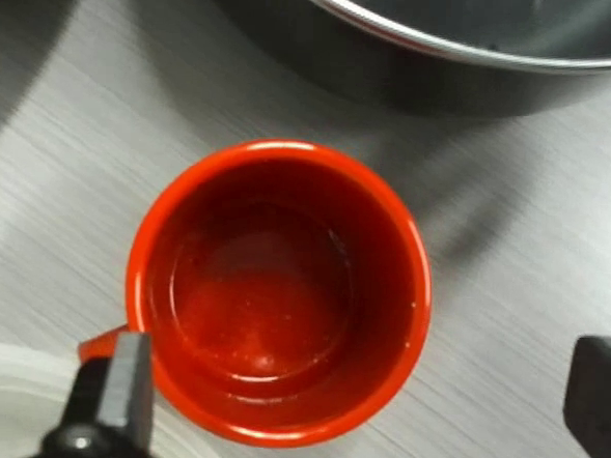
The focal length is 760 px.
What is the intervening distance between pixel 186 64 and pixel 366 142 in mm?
80

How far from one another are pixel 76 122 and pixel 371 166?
0.402ft

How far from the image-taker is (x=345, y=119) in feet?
1.041

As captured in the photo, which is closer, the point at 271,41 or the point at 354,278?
the point at 271,41

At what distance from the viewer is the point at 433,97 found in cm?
25.7

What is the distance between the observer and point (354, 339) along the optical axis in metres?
0.288

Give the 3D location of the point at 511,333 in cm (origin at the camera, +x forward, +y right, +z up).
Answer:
(31.6, 8.2, -4.2)

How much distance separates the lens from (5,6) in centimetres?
30.9

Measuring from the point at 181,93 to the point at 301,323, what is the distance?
4.18 inches

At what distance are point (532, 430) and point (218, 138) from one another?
6.81 inches

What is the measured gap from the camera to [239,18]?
0.274 metres

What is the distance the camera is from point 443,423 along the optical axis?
311 millimetres

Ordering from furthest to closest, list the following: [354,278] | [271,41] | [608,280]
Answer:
1. [608,280]
2. [354,278]
3. [271,41]

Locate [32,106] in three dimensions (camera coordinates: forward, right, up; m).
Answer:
(0.307, -0.112, 0.051)

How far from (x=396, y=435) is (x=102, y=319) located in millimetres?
128

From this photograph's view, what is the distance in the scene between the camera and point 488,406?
12.32 inches

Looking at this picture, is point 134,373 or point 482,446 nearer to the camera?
point 134,373

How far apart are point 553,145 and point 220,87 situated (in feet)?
0.448

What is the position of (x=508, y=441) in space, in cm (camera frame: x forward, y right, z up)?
(31.2, 8.1, -8.6)

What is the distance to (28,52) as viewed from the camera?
1.011 ft

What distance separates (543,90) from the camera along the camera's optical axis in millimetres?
239

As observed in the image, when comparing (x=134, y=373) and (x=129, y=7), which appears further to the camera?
(x=129, y=7)

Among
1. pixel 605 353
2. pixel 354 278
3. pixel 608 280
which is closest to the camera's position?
pixel 605 353
